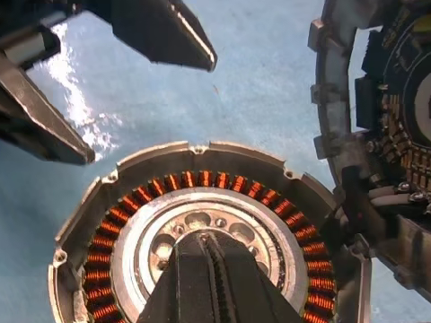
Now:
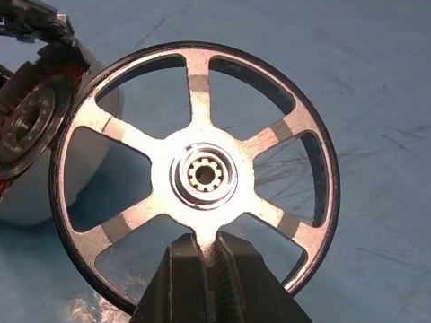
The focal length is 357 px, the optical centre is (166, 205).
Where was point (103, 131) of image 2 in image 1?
moved
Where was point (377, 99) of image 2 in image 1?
out of view
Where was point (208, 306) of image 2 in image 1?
on the gripper
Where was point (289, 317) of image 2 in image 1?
on the gripper
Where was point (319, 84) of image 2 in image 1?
out of view
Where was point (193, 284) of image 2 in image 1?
on the gripper
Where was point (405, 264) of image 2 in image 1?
out of view
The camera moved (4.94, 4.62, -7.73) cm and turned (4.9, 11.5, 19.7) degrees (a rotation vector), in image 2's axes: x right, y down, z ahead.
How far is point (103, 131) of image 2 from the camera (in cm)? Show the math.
Match in image 1: it moved, so can't triangulate
Estimated depth ~ 9.9 cm
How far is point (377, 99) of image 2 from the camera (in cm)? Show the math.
Match in image 1: out of view, so can't triangulate
Estimated depth ~ 23.0 cm
